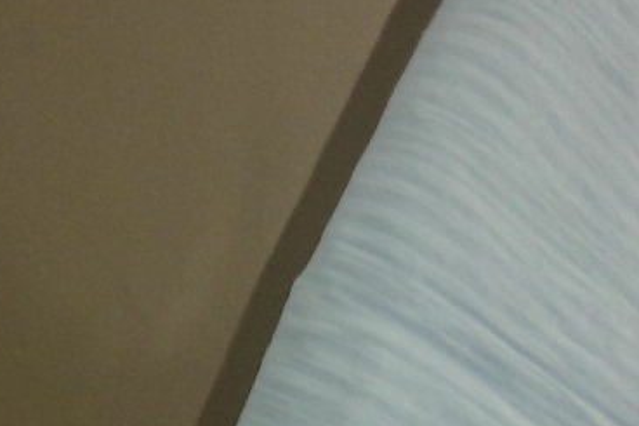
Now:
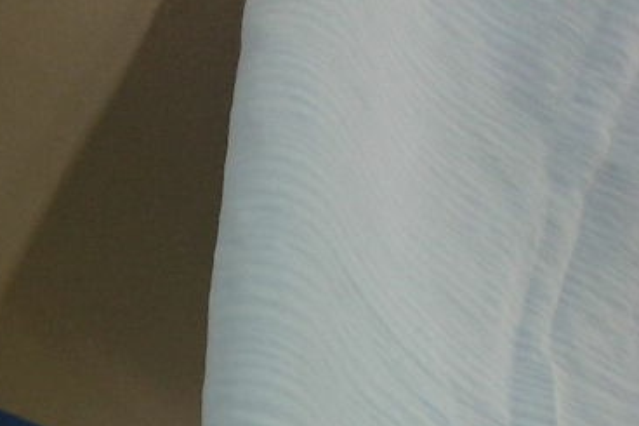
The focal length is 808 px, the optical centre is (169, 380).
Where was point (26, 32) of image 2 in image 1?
out of view
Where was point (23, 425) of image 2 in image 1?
out of view
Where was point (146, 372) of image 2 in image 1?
out of view
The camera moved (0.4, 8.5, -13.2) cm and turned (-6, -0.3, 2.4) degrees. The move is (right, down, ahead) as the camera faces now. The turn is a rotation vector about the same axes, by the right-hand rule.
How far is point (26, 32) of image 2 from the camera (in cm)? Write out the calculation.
In image 1: out of view, so can't triangulate
Estimated depth: about 28.6 cm
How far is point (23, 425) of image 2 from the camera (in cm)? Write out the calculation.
In image 1: out of view, so can't triangulate
Estimated depth: about 30.8 cm
